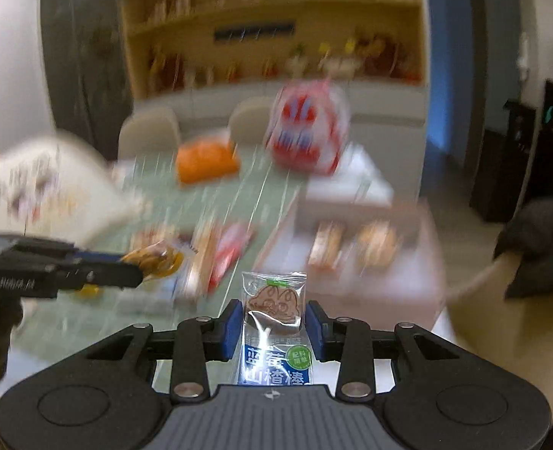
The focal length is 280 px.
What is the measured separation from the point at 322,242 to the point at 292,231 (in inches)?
2.26

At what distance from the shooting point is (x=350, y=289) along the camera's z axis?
263 millimetres

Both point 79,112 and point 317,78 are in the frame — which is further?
point 79,112

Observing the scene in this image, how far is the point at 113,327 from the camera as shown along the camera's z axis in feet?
0.977

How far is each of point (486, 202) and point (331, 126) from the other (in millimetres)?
1937

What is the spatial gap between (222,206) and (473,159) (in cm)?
302.5

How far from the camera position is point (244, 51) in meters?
1.468

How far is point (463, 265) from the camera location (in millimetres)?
1455

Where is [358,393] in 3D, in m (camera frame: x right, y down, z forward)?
(0.018, 0.037, 0.052)

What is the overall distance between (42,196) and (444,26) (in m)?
3.610

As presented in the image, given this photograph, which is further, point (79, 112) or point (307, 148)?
point (79, 112)

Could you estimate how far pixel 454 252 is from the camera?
156.2 centimetres

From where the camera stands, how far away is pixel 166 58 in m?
1.506

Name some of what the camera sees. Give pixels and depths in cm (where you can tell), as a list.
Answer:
- orange tissue box (204, 160): 64.9 cm
- red-and-white rabbit bag (307, 131): 60.5 cm
- blue-and-white lollipop packet (274, 324): 13.4 cm
- green checked tablecloth (253, 187): 61.5 cm
- white cloth bag (41, 187): 39.9 cm
- pink box (349, 282)

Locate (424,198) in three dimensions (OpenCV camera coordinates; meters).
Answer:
(1.244, -0.235, 2.162)

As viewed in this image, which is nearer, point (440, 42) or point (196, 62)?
point (196, 62)

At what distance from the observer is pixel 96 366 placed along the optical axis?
5.4cm

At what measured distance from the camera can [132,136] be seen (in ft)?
4.505
